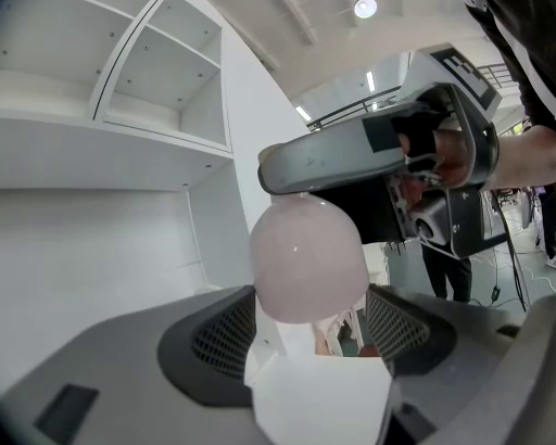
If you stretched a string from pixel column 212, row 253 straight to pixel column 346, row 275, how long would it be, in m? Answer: 0.464
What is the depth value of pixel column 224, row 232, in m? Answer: 0.428
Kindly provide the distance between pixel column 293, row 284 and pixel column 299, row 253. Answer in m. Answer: 0.016
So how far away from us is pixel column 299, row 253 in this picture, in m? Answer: 0.076
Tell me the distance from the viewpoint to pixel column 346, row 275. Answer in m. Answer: 0.075
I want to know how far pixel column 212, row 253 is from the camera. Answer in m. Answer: 0.475
